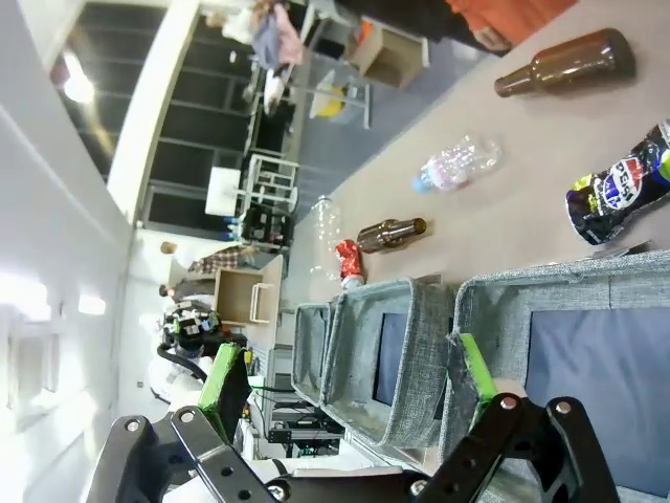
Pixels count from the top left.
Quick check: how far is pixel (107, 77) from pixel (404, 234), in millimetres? 4796 millimetres
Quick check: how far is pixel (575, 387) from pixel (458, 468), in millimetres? 310 millimetres
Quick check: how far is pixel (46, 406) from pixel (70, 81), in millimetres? 3495 millimetres
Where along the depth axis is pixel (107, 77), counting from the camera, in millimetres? 3710 millimetres
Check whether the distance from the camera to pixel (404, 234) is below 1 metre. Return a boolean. true
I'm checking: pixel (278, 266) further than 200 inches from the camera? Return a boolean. false
